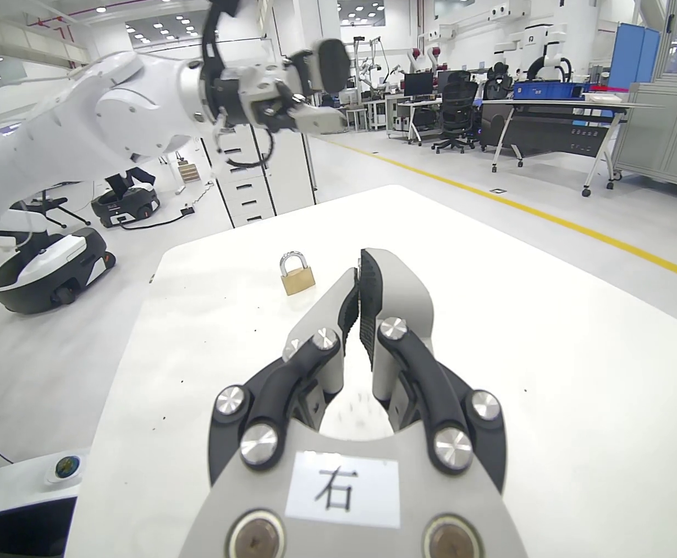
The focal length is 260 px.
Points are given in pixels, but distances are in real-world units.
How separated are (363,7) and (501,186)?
547.8 centimetres

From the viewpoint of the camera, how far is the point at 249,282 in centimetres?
43.6

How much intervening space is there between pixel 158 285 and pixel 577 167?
12.663ft

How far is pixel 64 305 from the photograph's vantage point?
5.911 ft

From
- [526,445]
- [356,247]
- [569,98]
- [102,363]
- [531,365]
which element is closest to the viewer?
[526,445]

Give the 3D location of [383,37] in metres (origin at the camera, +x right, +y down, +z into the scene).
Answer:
(0.987, -5.284, 5.222)

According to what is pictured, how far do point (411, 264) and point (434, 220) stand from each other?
0.523ft

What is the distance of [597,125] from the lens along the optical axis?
1990 millimetres

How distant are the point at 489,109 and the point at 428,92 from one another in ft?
4.749

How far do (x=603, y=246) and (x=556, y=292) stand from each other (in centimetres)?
182.4

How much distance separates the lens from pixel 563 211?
6.222 feet

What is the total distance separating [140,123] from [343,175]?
12.076 ft

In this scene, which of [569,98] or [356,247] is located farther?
[569,98]

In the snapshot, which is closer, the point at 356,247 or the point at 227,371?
the point at 227,371

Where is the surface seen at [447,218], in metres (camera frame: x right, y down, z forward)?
(0.214, -0.120, 0.504)

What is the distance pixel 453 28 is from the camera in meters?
5.017

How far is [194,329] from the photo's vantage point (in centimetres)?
36.5

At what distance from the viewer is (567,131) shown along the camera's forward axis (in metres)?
2.200

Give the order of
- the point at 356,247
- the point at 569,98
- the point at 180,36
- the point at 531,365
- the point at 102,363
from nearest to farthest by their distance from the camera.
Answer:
the point at 531,365 < the point at 356,247 < the point at 102,363 < the point at 569,98 < the point at 180,36

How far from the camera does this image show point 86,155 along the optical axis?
28.5cm

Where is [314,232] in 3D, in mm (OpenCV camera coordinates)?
(-49, -99, 547)

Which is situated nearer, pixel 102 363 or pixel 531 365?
pixel 531 365

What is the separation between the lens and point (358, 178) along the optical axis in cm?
344.7
